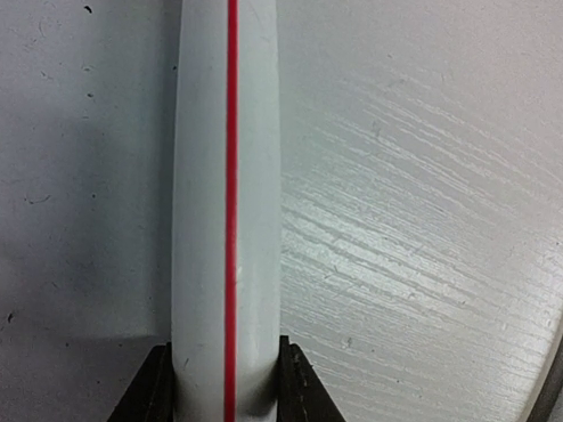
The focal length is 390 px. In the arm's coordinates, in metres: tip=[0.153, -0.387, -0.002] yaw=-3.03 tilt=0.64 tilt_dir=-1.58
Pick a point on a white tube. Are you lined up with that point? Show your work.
White tube: at (205, 203)
Where the gripper would land, going straight down: (230, 356)
Offset right in the image ≈ -0.007 m
Offset up in the image ≈ 0.039 m
Image right, in the arm's axes = (cos(yaw), sin(yaw)) = (cos(-3.03), sin(-3.03)) = (-0.994, -0.111)
Image up, in the arm's axes = (-sin(yaw), cos(yaw)) = (0.111, -0.994)
Move = offset right × image right + offset up × image up = -0.007 × (-0.994, -0.111) + 0.039 × (0.111, -0.994) = (0.011, -0.038) m
New position = tip + move = (0.153, -0.387) + (0.011, -0.038) = (0.164, -0.425) m
Distance to move = √(0.011² + (-0.038)²) = 0.040 m
Lined up (within 0.02 m)? 0.040 ≥ 0.02, so no
